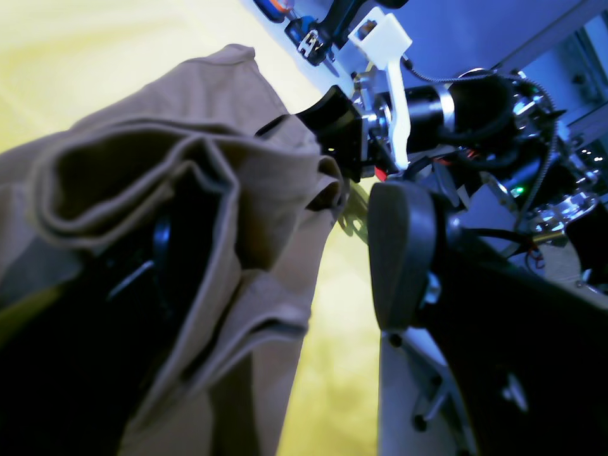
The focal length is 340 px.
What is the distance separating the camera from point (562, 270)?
1.044 feet

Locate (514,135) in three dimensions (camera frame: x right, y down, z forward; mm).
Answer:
(169, -74, 278)

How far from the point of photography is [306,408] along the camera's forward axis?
7.53 inches

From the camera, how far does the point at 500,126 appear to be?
0.903ft

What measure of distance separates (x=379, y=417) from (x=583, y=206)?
24.0cm

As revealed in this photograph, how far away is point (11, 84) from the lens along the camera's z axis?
16.3 cm

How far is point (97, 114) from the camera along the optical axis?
187 mm

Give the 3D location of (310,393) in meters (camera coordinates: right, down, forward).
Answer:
(0.004, 0.097, 0.199)

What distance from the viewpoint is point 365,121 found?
278mm

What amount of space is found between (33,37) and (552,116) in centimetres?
35.8

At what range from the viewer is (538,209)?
0.976ft

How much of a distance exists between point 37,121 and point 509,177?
32.6 centimetres

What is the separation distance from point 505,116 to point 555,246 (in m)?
0.131

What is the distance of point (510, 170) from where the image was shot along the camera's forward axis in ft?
0.941

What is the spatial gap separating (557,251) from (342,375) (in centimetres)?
23.5

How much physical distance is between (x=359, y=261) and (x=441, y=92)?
0.160 metres

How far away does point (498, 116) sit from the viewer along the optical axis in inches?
10.77

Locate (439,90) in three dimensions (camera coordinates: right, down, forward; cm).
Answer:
(11.2, -11.3, 28.5)
